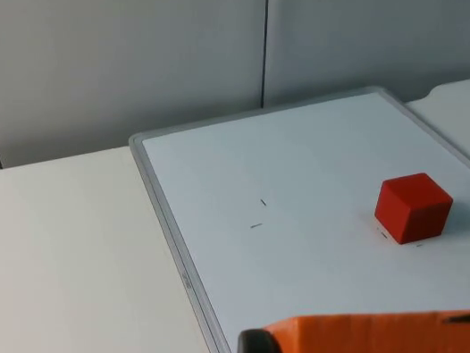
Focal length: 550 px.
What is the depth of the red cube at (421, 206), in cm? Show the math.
Physical span ≈ 7.8 cm
Edges: (376, 215), (452, 200)
Span in pixels = √((452 − 376)² + (215 − 200)²) = 77 px
Distance from the camera = focal length × physical span ÷ span in pixels = 550 × 7.8 ÷ 77 = 55.7 cm
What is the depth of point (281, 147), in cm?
72.8
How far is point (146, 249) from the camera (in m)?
0.60
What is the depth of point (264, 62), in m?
0.78
